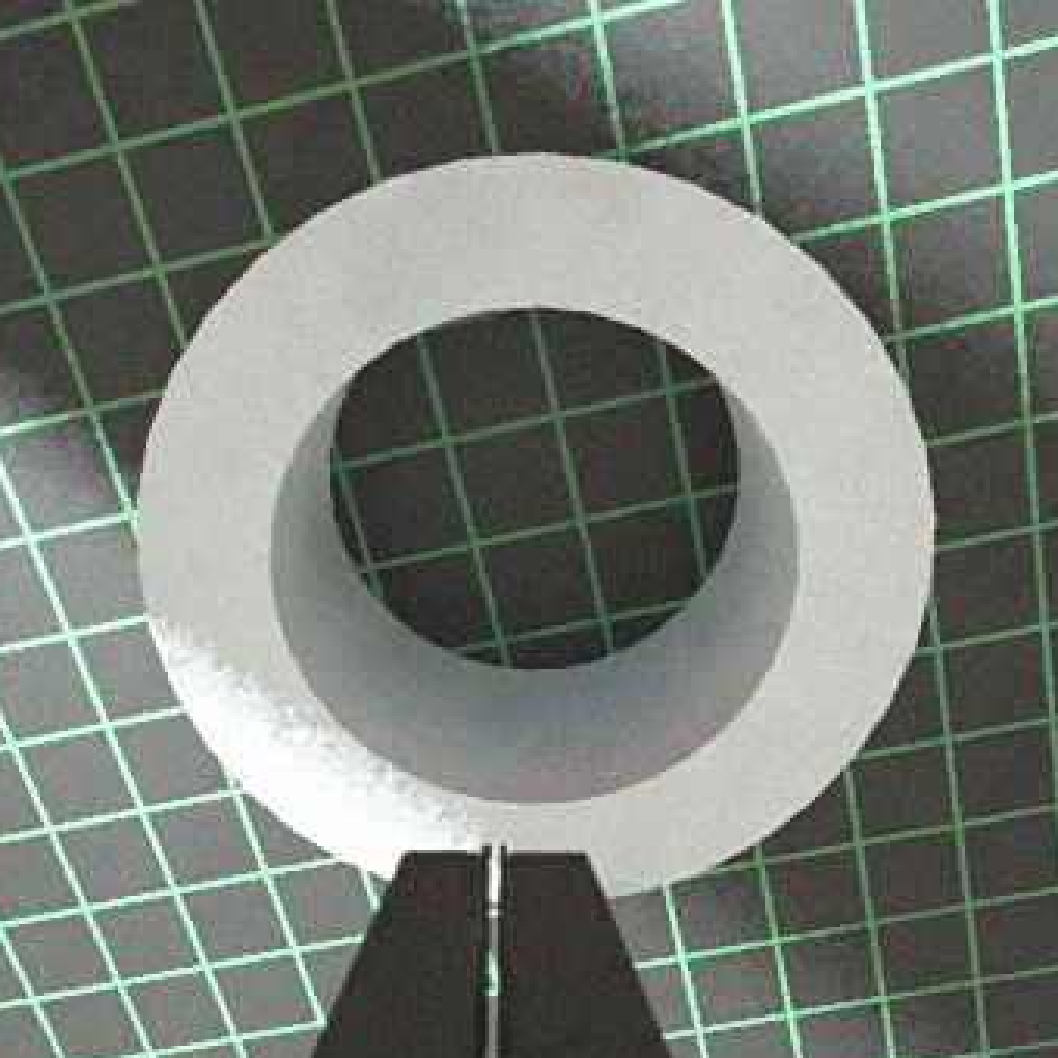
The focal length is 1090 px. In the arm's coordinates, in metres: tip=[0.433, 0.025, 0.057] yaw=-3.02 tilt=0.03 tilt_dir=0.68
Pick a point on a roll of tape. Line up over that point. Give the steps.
Roll of tape: at (571, 739)
Going straight down, the gripper lands at: (517, 498)
Offset right in the picture ≈ 0.010 m
Offset up in the picture ≈ -0.034 m
Picture right, in the arm's axes = (cos(yaw), sin(yaw)) = (cos(-3.02), sin(-3.02)) = (-0.993, -0.121)
Picture up, in the arm's axes = (-sin(yaw), cos(yaw)) = (0.121, -0.993)
Move = offset right × picture right + offset up × picture up = 0.010 × (-0.993, -0.121) + (-0.034) × (0.121, -0.993) = (-0.014, 0.033) m
Target = tip + move = (0.433, 0.025) + (-0.014, 0.033) = (0.419, 0.058) m
Distance to move = √((-0.014)² + 0.033²) = 0.036 m
Already lined up (within 0.02 m)? 0.036 ≥ 0.02, so no
